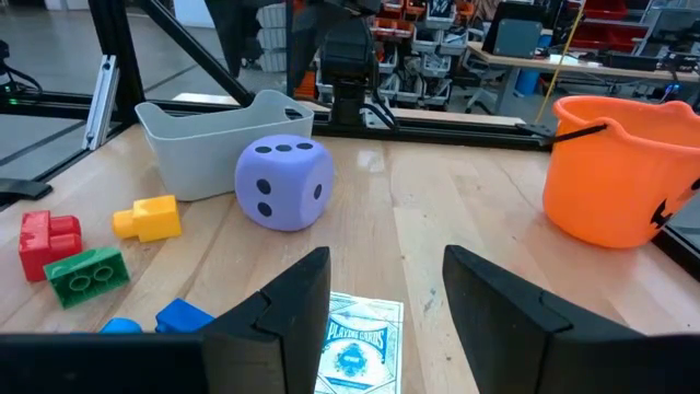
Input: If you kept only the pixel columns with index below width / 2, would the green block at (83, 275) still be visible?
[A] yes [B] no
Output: [A] yes
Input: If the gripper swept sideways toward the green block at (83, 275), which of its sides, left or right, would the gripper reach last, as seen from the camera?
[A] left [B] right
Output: [A] left
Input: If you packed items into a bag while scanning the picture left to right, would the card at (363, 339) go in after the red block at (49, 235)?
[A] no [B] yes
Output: [B] yes
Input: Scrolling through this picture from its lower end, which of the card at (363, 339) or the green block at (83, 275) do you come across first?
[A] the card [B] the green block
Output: [A] the card
